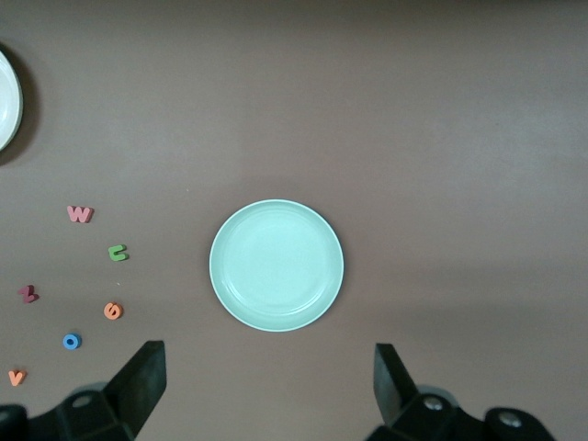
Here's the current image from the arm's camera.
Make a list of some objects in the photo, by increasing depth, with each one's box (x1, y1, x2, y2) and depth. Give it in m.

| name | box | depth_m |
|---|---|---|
| turquoise plate | [209, 199, 344, 332] | 0.544 |
| pink letter w | [67, 206, 94, 223] | 0.550 |
| blue letter o | [62, 334, 82, 350] | 0.573 |

